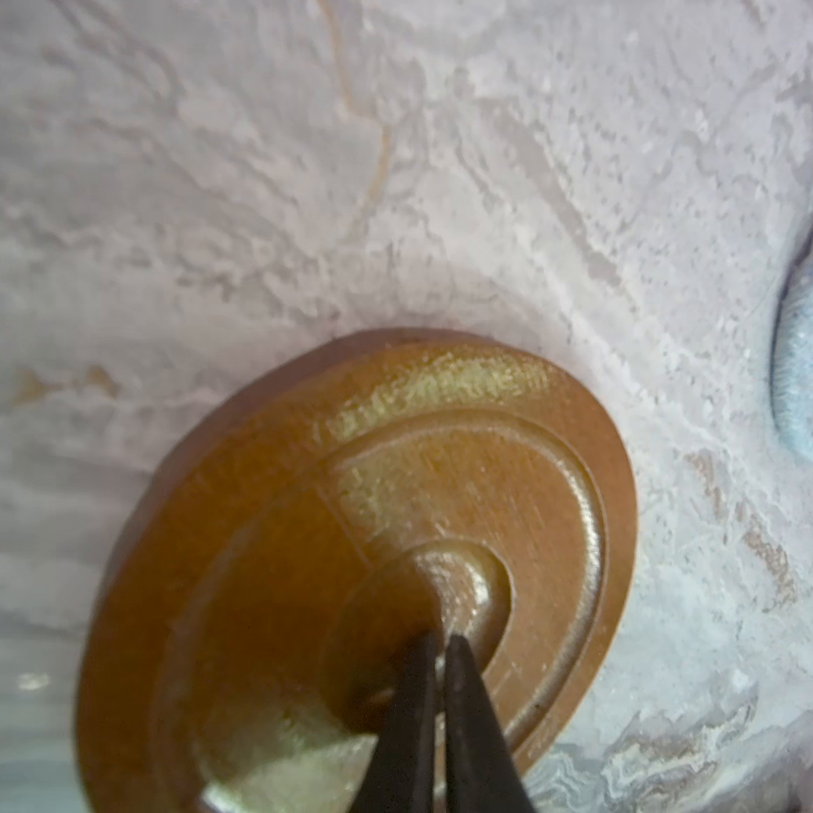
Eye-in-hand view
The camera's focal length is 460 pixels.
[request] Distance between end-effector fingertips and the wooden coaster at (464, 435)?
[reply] The fingertips are 47mm from the wooden coaster at (464, 435).
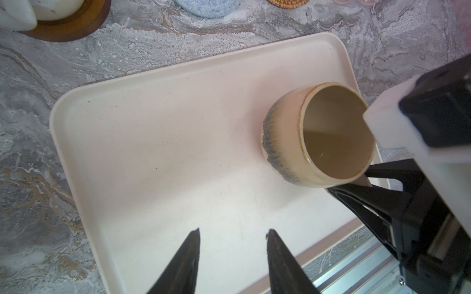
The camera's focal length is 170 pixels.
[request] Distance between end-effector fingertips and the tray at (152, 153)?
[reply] The fingertips are 137mm from the tray at (152, 153).
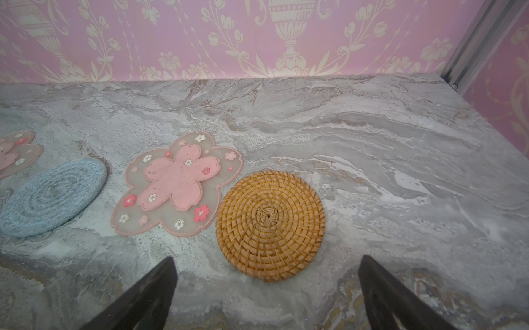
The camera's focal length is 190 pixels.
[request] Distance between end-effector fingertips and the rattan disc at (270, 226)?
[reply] The fingertips are 86mm from the rattan disc at (270, 226).
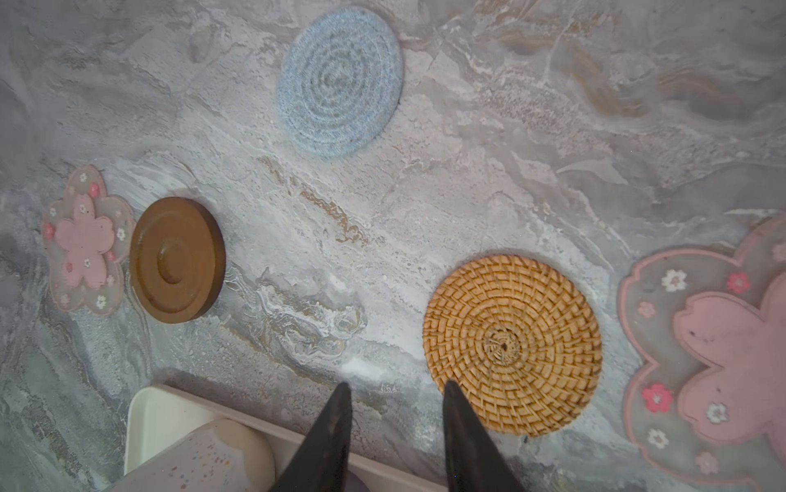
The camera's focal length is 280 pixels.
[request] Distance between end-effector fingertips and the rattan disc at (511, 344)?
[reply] The fingertips are 113mm from the rattan disc at (511, 344).
